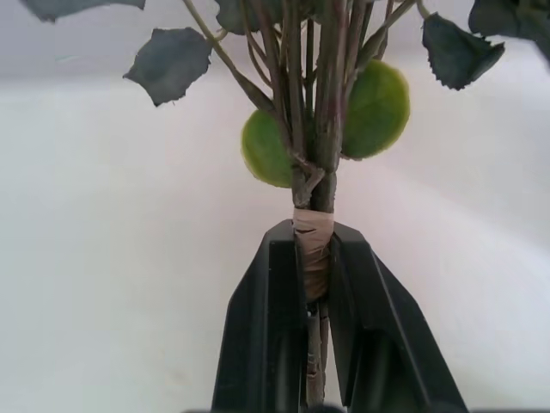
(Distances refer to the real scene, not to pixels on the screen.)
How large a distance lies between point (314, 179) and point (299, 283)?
26 millimetres

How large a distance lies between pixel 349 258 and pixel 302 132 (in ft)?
0.104

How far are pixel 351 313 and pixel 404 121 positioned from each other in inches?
2.02

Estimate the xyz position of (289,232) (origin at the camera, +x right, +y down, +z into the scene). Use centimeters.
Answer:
(0.4, 0.6, 8.8)

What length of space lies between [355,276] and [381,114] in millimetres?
42

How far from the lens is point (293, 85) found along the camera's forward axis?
7.9 cm

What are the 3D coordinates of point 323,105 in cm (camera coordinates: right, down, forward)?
(1.1, -2.4, 7.9)

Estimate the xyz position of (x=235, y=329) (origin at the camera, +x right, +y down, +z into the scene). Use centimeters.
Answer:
(-0.7, 2.3, 6.3)

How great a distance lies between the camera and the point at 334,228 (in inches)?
3.43

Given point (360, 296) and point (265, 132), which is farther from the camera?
point (265, 132)

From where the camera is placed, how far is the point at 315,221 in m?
0.085

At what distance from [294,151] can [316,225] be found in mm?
19

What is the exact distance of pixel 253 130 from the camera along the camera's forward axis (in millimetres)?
88

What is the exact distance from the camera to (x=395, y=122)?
86 millimetres

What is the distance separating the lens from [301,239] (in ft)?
0.278

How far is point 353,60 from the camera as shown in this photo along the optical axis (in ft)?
0.258

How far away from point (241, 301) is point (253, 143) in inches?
1.61

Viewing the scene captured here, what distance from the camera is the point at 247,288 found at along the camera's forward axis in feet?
0.230

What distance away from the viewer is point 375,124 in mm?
86
